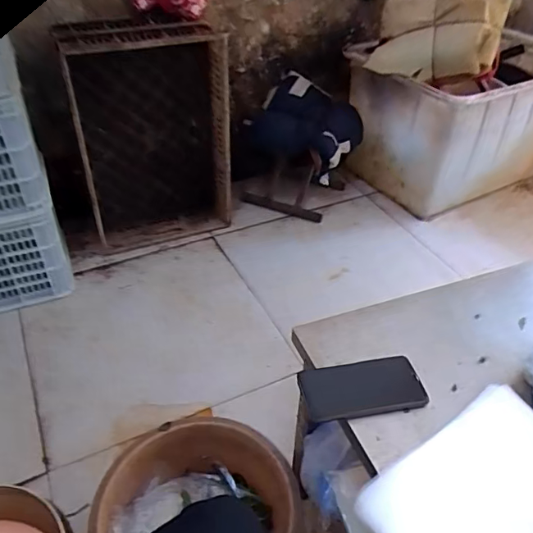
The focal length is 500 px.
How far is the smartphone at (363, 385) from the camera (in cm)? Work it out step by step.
Edges: (302, 399), (421, 381)
Actual size across the view ≈ 15.0 cm
Size in pixels = √((421 − 302)² + (399 − 381)²) = 120 px
Depth = focal length × actual size / size in pixels = 500 × 15.0 / 120 = 62.5 cm
